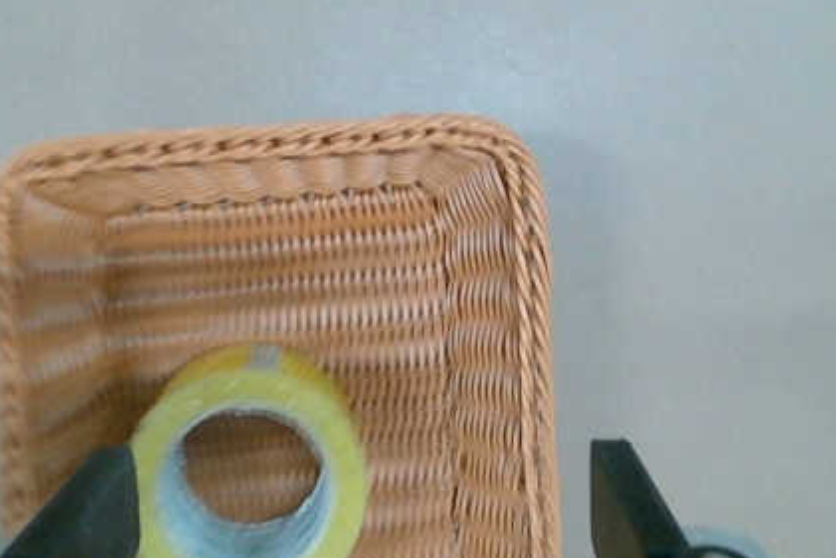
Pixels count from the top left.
1. Side of the tape at (251, 481) with respect to the end effector: left or right? Format: JSON
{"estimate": "left"}
2. Up-down offset from the TCP line to the tape at (251, 481), per the wrist camera? Answer in mm. Format: JSON Positive means down.
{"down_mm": 122}
3. How far does the TCP still need to travel forward to reach the level of the tape at (251, 481)? Answer in mm. Format: JSON
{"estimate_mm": 214}
